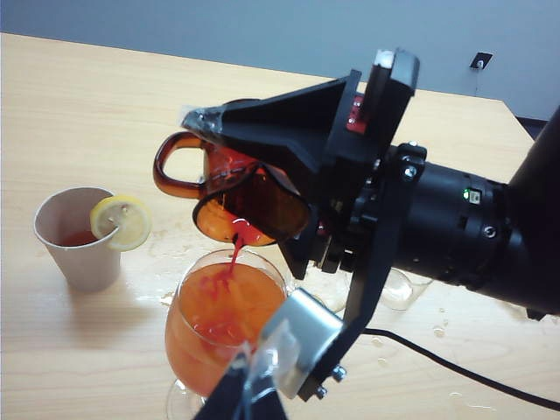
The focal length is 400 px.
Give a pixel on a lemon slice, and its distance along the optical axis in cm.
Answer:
(123, 220), 36.8 cm

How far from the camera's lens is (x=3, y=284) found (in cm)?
40.1

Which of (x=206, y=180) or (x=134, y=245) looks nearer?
(x=206, y=180)

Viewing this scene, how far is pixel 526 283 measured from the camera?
18.8cm

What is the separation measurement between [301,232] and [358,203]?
4.8 cm

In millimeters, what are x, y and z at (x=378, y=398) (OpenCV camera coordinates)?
(93, 193, 410)

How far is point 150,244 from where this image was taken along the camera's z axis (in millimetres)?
470

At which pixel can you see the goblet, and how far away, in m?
(220, 306), 0.238 m

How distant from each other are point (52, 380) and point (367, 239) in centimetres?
33.0

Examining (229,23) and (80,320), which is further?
(229,23)

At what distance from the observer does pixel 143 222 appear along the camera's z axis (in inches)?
14.78

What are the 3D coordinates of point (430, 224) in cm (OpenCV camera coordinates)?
(6.6, 0.6, 18.4)

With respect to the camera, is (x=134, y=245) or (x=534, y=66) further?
(x=534, y=66)

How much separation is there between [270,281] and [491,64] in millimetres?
2380

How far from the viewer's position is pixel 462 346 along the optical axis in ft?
1.547

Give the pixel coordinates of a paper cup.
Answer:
(74, 237)

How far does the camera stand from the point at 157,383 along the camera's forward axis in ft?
1.224

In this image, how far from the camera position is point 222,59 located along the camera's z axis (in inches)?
74.99

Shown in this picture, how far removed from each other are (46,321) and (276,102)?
34.2cm

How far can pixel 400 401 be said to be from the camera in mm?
412
